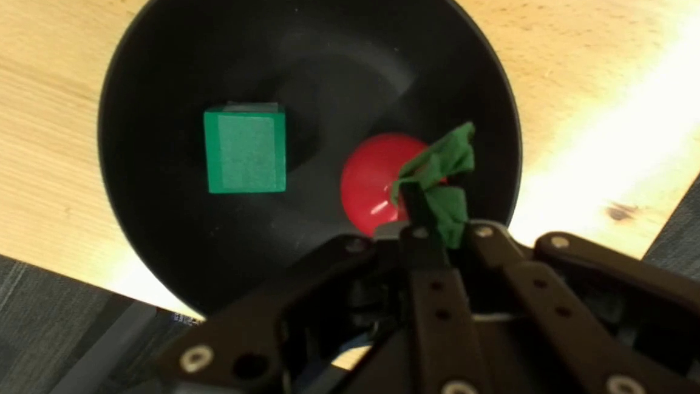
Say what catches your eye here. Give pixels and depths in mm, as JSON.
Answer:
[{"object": "red radish", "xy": [364, 174], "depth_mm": 203}]

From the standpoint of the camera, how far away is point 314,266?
0.361ft

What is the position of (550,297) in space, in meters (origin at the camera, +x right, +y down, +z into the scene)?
(0.041, 0.021, 0.091)

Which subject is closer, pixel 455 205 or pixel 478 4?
pixel 455 205

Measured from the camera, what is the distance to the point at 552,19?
212 mm

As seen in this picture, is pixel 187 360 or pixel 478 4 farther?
pixel 478 4

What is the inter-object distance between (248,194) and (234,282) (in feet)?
0.163

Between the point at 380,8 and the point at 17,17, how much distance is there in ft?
0.629

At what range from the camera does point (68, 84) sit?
245 millimetres

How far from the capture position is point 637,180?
23.6 cm

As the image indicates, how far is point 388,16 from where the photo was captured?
7.43 inches

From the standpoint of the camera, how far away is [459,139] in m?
0.150

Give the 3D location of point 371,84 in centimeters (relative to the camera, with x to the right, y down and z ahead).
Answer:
(1.1, -5.8, 22.8)

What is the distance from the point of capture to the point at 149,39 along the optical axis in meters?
0.176

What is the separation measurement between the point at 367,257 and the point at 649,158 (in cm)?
19.5

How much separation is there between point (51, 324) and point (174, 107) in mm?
1551

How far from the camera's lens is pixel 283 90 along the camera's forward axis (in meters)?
0.233

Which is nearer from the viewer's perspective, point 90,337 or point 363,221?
point 363,221
